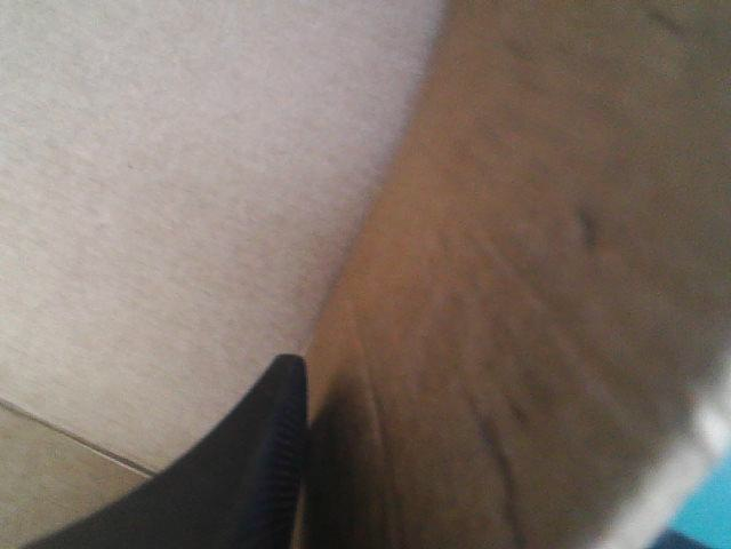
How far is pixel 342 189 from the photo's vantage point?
0.144 m

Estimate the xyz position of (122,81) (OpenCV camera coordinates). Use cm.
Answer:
(-6.2, -4.3, 14.6)

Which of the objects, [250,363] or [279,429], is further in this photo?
[250,363]

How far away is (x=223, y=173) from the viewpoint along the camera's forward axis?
0.149 m

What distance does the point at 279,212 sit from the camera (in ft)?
0.490

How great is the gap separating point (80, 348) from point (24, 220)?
0.133 feet

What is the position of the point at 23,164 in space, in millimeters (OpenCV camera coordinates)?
(-94, -23, 157)

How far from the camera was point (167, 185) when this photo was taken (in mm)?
153

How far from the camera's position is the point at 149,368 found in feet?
0.556

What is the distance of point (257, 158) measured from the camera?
146 millimetres

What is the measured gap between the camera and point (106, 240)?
160 millimetres

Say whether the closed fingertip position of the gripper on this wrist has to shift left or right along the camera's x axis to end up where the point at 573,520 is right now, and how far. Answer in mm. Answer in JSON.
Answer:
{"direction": "right", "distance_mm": 23}

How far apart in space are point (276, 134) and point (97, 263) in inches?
2.62

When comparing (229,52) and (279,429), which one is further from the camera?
(229,52)

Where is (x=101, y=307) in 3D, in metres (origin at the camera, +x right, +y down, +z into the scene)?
(-0.077, 0.017, 0.166)

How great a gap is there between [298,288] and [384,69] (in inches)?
2.43

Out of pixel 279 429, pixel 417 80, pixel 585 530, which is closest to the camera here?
pixel 585 530

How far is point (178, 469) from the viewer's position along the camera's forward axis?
77mm

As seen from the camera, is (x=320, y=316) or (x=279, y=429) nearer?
(x=279, y=429)

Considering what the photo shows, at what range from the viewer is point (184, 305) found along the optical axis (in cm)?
16.2

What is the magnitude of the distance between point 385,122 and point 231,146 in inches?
1.60

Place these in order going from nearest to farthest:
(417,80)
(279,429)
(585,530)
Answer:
(585,530)
(279,429)
(417,80)

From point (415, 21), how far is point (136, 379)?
5.05 inches

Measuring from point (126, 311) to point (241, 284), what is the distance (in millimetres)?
37

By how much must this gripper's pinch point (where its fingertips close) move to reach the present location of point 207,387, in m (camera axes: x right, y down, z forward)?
(-0.048, 0.009, 0.046)

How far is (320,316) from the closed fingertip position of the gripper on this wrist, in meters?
0.037

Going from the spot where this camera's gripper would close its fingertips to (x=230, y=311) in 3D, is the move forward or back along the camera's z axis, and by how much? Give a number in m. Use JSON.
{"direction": "forward", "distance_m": 0.038}
